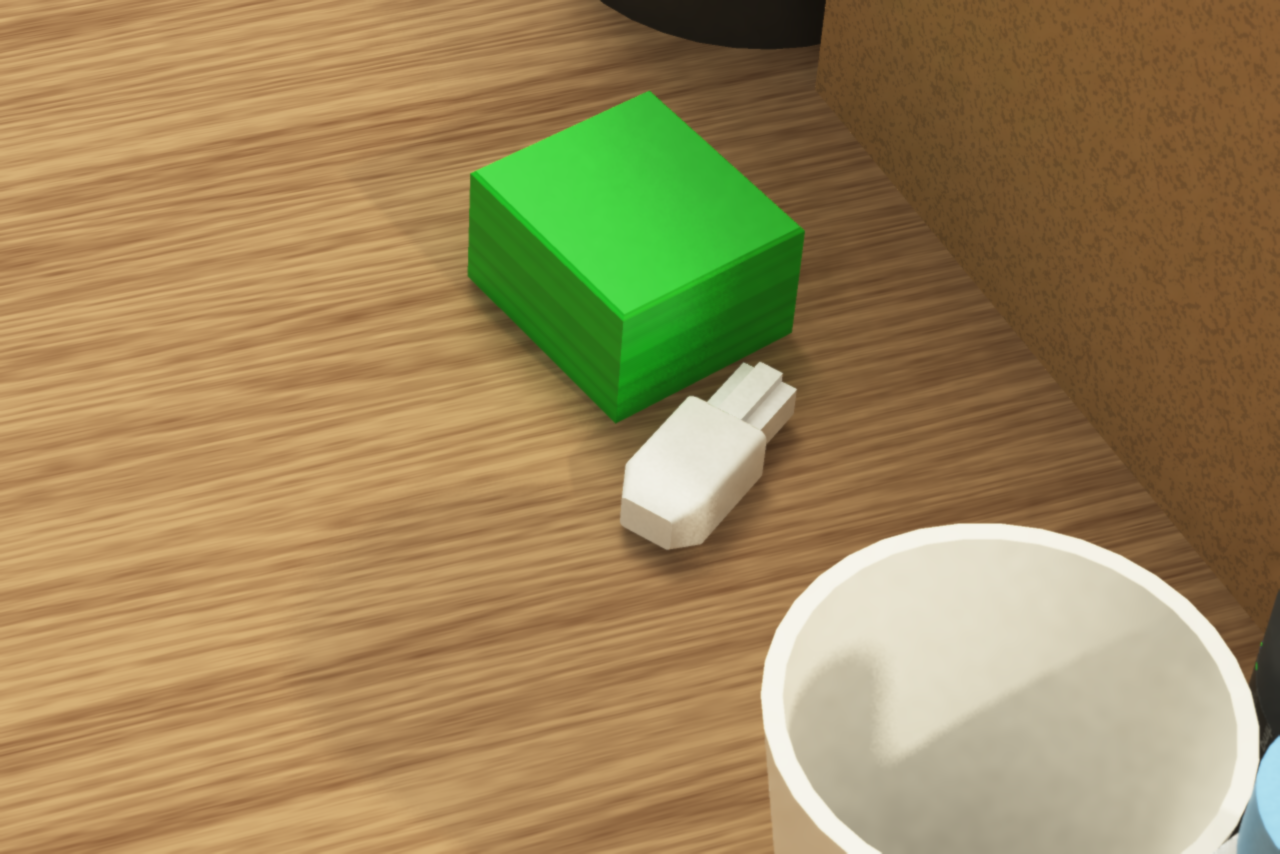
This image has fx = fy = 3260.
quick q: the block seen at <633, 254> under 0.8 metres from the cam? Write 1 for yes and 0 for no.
1
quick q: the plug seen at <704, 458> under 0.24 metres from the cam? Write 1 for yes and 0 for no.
0
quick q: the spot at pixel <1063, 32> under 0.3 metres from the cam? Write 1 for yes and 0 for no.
0
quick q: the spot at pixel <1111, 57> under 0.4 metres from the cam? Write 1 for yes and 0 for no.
0
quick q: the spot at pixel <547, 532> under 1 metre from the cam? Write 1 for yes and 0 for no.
1
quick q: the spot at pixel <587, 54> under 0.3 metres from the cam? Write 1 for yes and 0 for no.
0
